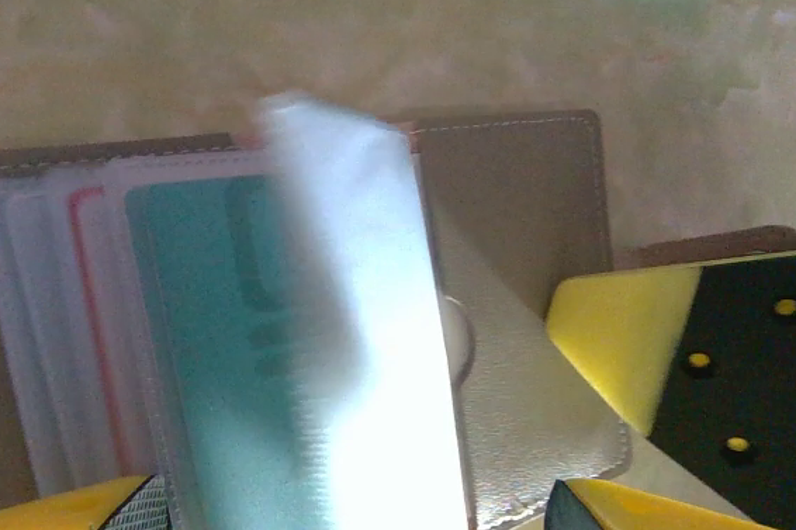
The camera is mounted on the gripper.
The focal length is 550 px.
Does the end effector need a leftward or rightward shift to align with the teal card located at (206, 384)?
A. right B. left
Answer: B
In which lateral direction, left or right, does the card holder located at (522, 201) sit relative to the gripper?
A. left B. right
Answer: B
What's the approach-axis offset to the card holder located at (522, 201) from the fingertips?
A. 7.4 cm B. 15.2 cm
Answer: A
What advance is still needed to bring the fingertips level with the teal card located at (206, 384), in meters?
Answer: 0.006 m
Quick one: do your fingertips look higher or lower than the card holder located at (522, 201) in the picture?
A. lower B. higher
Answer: A
